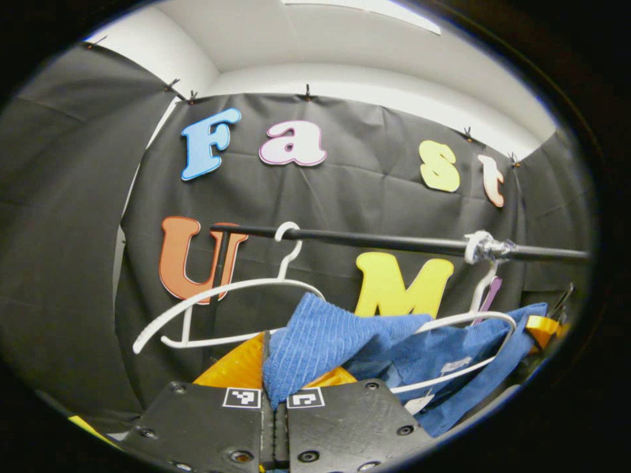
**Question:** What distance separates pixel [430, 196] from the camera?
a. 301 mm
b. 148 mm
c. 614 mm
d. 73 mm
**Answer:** c

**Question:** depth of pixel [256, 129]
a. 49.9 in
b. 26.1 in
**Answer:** b

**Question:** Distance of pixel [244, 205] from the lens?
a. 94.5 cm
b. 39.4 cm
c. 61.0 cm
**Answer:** c

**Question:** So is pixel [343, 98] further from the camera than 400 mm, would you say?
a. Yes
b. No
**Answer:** a

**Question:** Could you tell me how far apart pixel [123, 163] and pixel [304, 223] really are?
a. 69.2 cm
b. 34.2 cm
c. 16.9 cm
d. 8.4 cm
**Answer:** a

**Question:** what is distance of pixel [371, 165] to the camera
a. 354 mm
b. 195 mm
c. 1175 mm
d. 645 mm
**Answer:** d

